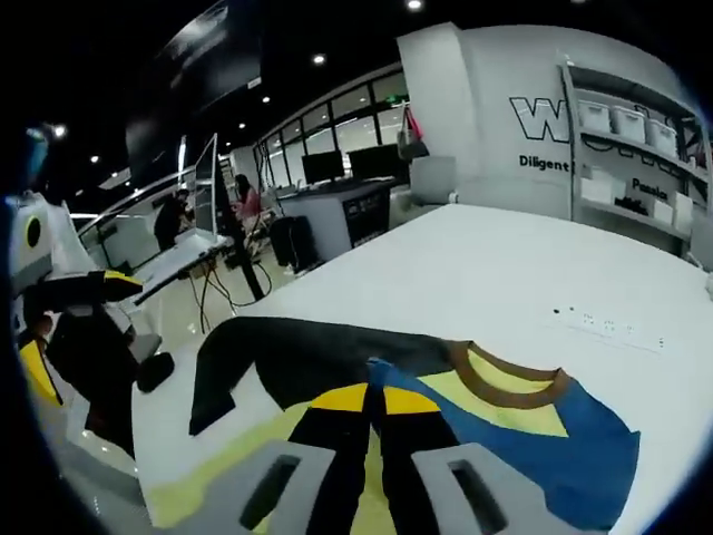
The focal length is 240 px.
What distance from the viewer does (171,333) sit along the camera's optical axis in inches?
70.77

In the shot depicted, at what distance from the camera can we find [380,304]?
0.371m

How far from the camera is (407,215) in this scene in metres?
2.038

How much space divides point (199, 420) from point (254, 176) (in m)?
6.841

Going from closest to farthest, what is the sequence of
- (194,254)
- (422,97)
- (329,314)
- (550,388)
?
1. (550,388)
2. (329,314)
3. (194,254)
4. (422,97)

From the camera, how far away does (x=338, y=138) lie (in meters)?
3.783

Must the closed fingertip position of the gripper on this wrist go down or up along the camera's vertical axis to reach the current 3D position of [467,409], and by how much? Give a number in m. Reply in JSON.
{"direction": "down", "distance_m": 0.069}

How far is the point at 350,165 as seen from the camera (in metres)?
3.552

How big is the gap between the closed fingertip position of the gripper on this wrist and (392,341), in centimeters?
14.6

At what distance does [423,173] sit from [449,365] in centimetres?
217.9

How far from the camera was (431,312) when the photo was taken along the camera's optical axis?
0.333 metres

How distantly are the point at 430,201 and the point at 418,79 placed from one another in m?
1.424

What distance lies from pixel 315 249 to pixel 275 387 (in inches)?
90.12

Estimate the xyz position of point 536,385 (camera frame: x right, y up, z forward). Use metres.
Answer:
(0.174, -0.111, 0.181)

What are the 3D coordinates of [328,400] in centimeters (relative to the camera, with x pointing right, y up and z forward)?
(-1.7, -5.0, 8.7)

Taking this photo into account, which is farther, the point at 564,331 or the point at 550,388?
the point at 564,331

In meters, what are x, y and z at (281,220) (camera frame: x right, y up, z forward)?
(-0.902, 0.605, 2.260)

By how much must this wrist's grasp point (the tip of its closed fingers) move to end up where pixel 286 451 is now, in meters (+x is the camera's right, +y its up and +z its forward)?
(-0.035, 0.006, -0.077)

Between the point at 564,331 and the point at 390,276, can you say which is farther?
the point at 390,276

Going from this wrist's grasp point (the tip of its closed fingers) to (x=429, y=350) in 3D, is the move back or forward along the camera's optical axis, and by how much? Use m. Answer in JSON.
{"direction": "forward", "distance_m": 0.131}

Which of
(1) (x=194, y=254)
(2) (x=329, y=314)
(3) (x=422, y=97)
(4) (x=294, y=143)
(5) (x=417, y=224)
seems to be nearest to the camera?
(2) (x=329, y=314)

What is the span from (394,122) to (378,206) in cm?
183.5

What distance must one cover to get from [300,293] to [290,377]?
8.33 inches

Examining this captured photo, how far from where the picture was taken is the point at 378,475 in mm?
143

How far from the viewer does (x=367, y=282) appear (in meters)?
0.443

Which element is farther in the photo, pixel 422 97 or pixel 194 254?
pixel 422 97

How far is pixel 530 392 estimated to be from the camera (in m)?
0.175
